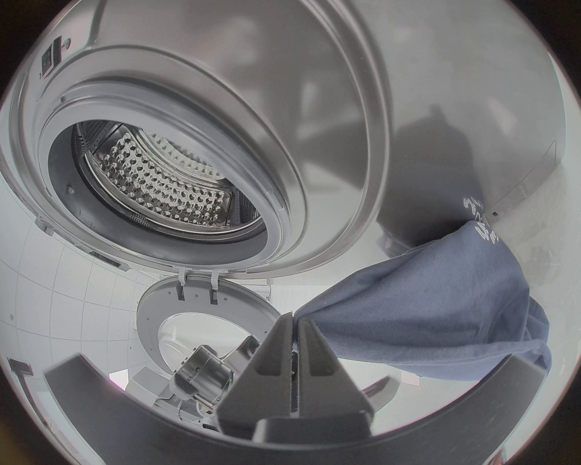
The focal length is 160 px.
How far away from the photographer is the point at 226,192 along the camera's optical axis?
49.2cm

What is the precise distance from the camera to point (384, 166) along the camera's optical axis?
79 millimetres

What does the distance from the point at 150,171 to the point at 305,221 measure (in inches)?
19.39

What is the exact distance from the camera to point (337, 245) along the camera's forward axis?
0.602 feet

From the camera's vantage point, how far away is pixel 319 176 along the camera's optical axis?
0.313 feet

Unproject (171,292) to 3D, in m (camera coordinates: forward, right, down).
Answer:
(0.284, -0.264, 0.134)

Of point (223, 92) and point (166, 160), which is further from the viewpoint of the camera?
point (166, 160)

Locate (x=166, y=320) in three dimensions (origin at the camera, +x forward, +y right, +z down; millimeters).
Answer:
(288, -302, 214)

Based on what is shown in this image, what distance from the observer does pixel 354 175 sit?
0.090 metres

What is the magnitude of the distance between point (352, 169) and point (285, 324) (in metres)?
0.096

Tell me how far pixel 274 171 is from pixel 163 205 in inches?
17.77

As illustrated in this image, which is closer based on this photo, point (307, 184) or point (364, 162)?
point (364, 162)

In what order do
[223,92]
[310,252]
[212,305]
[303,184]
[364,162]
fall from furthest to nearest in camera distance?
1. [212,305]
2. [310,252]
3. [303,184]
4. [364,162]
5. [223,92]

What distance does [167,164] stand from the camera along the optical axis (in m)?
0.374

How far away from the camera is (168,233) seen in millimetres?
277

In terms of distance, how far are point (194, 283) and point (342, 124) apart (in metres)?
0.367

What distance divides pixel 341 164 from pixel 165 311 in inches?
17.41

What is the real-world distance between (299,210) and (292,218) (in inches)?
0.45

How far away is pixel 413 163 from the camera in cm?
7.1

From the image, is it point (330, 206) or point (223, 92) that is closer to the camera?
point (223, 92)

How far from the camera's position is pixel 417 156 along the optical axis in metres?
0.066

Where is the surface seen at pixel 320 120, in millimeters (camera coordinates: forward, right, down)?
(62, 13, -51)

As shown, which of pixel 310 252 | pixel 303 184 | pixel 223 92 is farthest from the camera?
pixel 310 252
